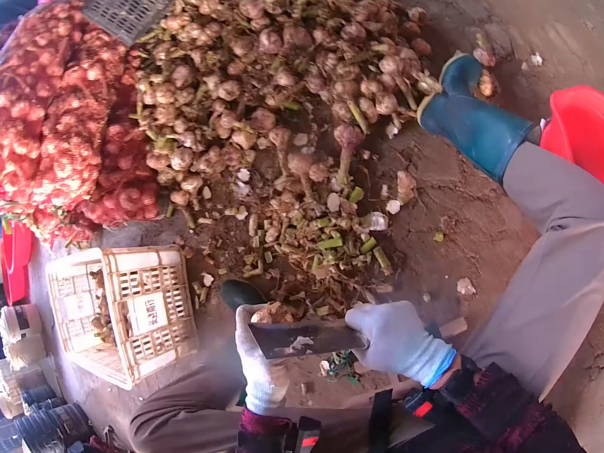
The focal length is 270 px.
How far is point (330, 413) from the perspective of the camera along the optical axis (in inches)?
12.39

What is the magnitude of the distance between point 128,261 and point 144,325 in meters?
0.165

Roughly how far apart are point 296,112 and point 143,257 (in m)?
0.531

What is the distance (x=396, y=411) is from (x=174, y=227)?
74.7 centimetres

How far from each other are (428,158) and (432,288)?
28.9 cm

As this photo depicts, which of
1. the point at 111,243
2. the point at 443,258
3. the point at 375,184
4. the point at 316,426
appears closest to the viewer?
the point at 316,426

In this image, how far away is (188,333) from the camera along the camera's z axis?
708 mm

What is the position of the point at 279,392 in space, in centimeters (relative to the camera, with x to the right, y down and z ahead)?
(-2.3, 17.8, 25.1)

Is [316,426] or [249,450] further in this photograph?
[316,426]

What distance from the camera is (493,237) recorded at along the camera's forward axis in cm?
49.8

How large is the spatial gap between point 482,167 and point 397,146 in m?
0.222

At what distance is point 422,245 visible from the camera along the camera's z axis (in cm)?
54.7

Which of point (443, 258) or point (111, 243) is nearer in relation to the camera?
point (443, 258)

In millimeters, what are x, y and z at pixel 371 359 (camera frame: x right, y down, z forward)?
(83, 155, 283)

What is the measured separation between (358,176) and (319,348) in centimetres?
41.9

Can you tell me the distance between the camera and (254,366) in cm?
25.6

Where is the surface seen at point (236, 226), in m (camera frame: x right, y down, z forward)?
(-0.168, 0.000, 0.684)

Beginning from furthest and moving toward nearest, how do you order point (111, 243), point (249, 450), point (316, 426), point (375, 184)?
point (111, 243), point (375, 184), point (316, 426), point (249, 450)

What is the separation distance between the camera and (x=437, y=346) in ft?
0.917

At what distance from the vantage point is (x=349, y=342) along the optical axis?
0.291m

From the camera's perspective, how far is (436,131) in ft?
1.642

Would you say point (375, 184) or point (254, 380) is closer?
point (254, 380)

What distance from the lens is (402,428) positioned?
0.288 meters
